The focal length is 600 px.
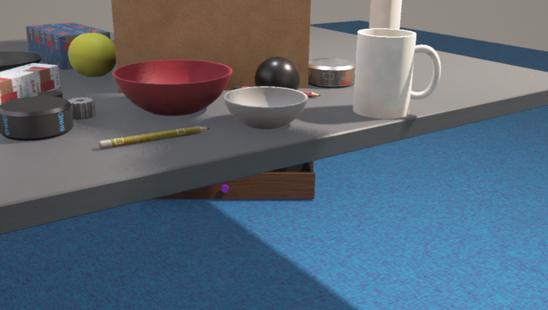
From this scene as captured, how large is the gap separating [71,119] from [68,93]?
0.202 metres

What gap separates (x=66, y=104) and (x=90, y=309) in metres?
0.936

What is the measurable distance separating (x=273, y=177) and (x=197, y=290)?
627mm

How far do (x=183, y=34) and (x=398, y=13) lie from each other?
37.1cm

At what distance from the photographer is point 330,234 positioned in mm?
1919

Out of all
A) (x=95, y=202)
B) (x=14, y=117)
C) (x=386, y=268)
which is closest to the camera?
(x=95, y=202)

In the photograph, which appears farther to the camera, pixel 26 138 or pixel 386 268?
pixel 386 268

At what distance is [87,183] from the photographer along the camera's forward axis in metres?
0.582

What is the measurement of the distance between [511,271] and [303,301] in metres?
0.629

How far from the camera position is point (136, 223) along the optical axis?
6.480ft

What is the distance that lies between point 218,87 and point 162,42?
0.172 meters

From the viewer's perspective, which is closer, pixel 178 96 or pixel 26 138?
pixel 26 138

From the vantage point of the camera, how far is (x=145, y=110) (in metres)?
0.807

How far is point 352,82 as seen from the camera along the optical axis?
983mm

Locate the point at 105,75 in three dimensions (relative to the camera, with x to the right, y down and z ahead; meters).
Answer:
(-0.296, -0.140, 1.043)

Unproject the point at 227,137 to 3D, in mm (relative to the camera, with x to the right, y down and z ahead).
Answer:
(-57, -21, 722)

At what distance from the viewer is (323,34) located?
5.015 feet

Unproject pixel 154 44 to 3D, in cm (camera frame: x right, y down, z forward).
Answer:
(-18.2, -16.9, 90.7)

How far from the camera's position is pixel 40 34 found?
1.126m

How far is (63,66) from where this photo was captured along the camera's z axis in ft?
3.538

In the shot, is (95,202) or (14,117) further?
(14,117)

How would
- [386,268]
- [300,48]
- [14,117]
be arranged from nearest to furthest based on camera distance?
[14,117]
[300,48]
[386,268]

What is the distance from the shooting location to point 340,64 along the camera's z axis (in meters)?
0.983
